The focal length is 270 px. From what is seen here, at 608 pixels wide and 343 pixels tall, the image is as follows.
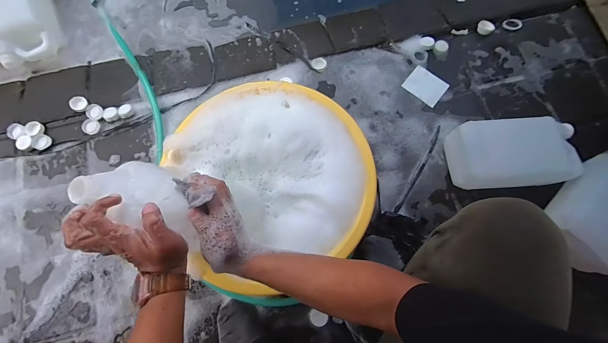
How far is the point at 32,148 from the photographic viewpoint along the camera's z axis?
2.651 ft

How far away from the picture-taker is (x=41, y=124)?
831 mm

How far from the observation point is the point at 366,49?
910mm

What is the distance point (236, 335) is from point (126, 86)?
813 mm

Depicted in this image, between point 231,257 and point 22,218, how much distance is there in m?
0.783

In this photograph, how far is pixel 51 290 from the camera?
0.724 m

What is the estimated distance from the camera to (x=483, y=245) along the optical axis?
36.6 centimetres

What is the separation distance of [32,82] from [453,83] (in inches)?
54.81

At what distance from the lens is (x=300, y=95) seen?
67.7 cm

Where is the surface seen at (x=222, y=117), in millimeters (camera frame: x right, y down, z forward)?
(-196, -131, 654)

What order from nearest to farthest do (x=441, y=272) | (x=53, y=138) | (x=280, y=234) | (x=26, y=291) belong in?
(x=441, y=272) < (x=280, y=234) < (x=26, y=291) < (x=53, y=138)

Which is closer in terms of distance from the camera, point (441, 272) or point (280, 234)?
point (441, 272)

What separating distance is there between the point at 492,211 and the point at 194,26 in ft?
3.421

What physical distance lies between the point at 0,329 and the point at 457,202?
1276 mm

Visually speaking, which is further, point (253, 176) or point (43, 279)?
point (43, 279)

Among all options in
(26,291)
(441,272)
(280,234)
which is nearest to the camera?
(441,272)

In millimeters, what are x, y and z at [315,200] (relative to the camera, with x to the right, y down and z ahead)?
(26, 67, 627)

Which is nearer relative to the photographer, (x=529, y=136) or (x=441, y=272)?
(x=441, y=272)

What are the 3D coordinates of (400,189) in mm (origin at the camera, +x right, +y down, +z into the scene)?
(284, 52, 796)

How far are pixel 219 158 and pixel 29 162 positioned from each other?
62.2 centimetres

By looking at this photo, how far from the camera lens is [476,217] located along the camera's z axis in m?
0.375

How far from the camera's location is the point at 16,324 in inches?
27.75

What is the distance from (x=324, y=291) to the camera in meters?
0.383
